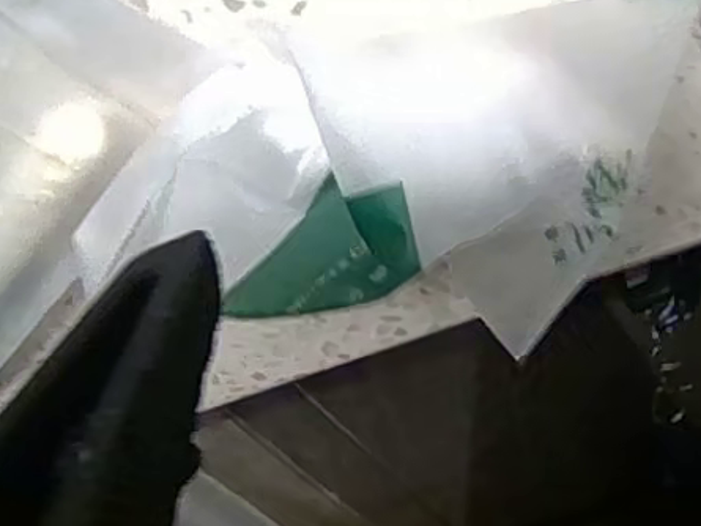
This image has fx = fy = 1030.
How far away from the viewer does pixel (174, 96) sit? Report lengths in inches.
6.5 inches
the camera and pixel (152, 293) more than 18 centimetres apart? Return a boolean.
false
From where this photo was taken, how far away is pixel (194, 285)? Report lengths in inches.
4.4 inches
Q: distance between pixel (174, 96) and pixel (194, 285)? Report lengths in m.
0.060 metres
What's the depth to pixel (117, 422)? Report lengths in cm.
9.1 centimetres
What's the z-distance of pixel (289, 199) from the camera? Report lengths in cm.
15.1 centimetres
